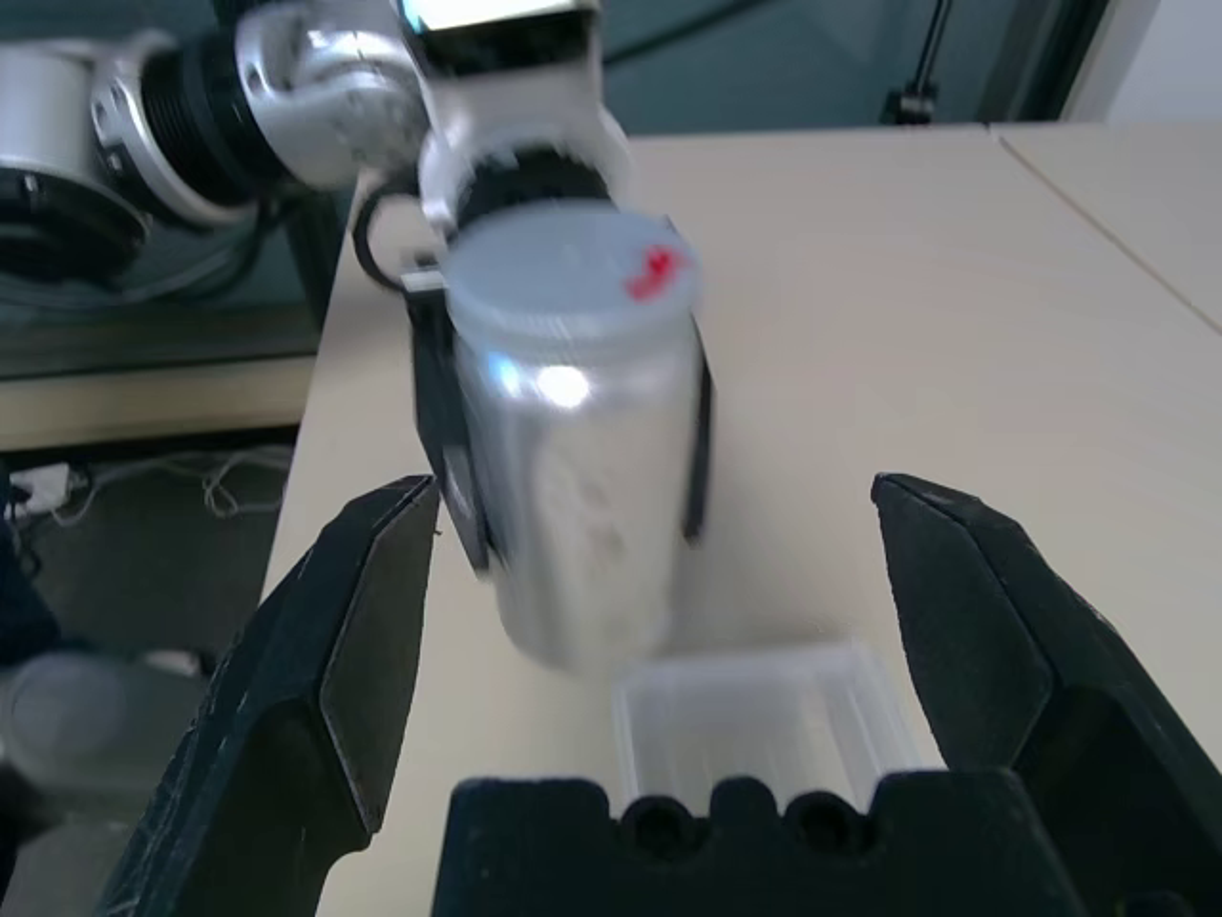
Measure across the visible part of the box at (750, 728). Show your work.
Real size ≈ 11.1 cm
Edges: (618, 735), (904, 722)
Size in the image = sqrt((904 - 618)^2 + (735 - 722)^2) = 286 px
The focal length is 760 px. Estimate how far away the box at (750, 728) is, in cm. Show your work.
Depth = focal length * real size / size in the image = 760 * 11.1 / 286 = 29.5 cm
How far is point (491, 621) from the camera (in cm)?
33.7
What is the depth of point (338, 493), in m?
0.391
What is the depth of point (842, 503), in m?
0.393
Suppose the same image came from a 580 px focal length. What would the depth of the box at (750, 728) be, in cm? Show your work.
Depth = focal length * real size / size in the image = 580 * 11.1 / 286 = 22.5 cm
